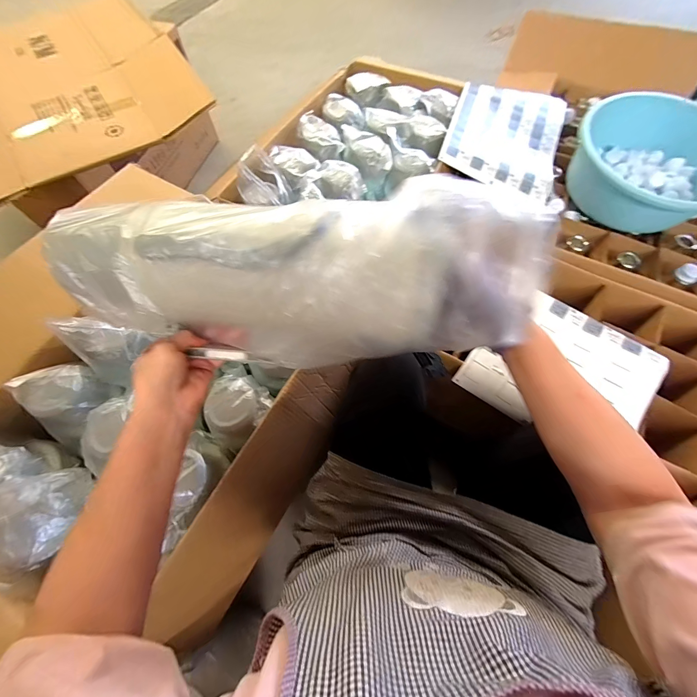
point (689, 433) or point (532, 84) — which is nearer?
point (689, 433)

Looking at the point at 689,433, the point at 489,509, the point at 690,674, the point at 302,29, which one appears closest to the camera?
the point at 690,674

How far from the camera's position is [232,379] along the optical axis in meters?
0.550

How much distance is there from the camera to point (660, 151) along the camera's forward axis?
2.493 ft

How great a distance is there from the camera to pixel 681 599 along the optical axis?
0.215 meters

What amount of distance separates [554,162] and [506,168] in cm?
17.6

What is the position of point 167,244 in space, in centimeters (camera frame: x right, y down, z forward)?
(-15.8, -9.1, 26.6)

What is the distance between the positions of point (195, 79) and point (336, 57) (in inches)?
54.01

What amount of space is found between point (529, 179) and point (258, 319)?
0.848m

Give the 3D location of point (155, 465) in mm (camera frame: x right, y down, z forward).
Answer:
(-177, 107, 279)

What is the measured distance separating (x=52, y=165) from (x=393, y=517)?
1.110m

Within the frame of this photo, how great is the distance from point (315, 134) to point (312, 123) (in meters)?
0.049

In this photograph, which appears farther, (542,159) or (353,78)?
(353,78)

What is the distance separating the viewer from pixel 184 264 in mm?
272

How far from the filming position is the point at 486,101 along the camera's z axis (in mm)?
874

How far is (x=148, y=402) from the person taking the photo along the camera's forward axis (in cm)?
28.1

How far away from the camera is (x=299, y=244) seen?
27.6 centimetres

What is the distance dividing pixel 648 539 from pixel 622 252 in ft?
2.487

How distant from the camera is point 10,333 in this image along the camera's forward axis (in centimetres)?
67.4

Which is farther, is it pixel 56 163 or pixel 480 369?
pixel 56 163

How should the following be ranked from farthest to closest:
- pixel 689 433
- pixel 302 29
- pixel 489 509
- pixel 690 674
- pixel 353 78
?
pixel 302 29
pixel 353 78
pixel 689 433
pixel 489 509
pixel 690 674

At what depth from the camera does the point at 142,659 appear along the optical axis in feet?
0.754

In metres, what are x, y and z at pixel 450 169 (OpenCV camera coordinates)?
(0.260, -0.455, 0.774)
